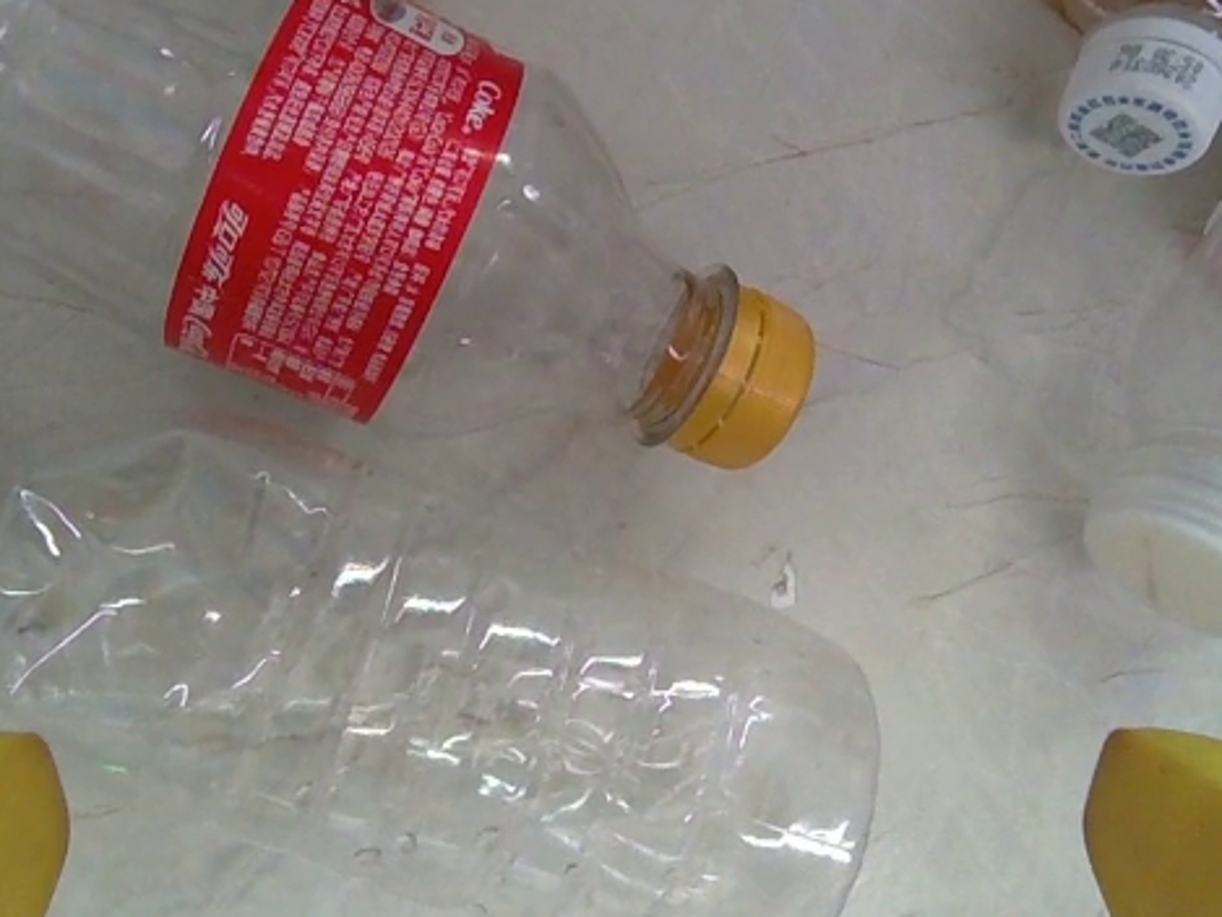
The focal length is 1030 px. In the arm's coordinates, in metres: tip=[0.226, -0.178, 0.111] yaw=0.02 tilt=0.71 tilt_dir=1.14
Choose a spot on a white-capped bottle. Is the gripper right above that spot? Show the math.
White-capped bottle: pixel (613, 761)
Spot straight below the gripper: (455, 727)
Gap right in the picture ≈ 0.021 m
Gap up in the picture ≈ -0.005 m
Picture right, in the arm's axes = (cos(yaw), sin(yaw)) = (cos(0.02), sin(0.02)) = (1.000, 0.020)
Picture up, in the arm's axes = (-sin(yaw), cos(yaw)) = (-0.020, 1.000)
Move = gap right · picture right + gap up · picture up = 0.021 · (1.000, 0.020) + (-0.005) · (-0.020, 1.000) = (0.021, -0.005) m
Goal = tip + move = (0.226, -0.178) + (0.021, -0.005) = (0.247, -0.183) m
Distance to move = √(0.021² + (-0.005)²) = 0.022 m
Lined up (within 0.02 m)? 0.022 ≥ 0.02, so no
